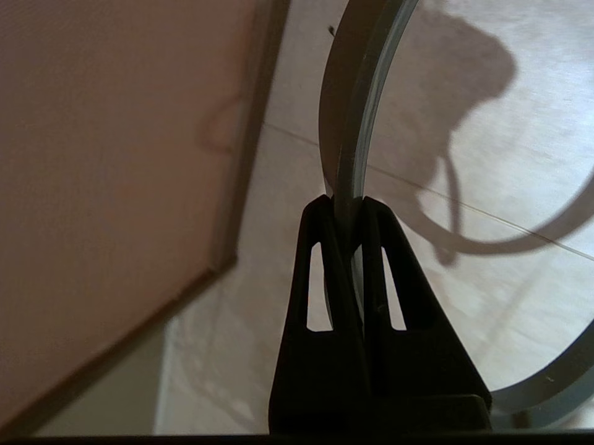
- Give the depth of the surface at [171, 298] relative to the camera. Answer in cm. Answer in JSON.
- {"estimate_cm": 41.4}
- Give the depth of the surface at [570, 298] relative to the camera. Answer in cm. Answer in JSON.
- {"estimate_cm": 36.6}
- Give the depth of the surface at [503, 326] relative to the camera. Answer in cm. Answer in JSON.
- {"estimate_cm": 40.2}
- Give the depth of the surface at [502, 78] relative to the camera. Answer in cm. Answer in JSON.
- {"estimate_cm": 32.7}
